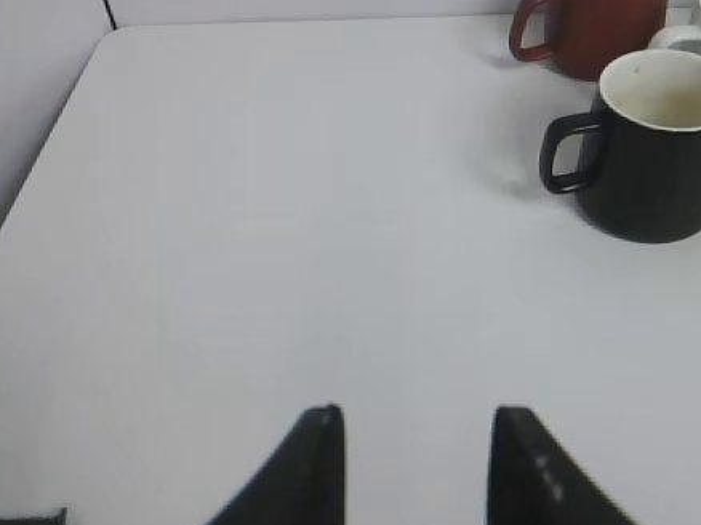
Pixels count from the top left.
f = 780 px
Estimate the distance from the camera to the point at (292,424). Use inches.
16.0
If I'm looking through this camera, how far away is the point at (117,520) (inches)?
15.0
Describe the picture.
Two dark gripper fingers reach over a mostly empty white surface, with a black mug, a reddish-brown mug and part of a white object at the upper right.
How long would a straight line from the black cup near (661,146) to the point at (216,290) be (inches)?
10.6
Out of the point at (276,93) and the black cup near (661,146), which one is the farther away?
point at (276,93)
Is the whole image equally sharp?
No, the gripper fingers in the foreground look blurry.
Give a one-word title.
Mugs
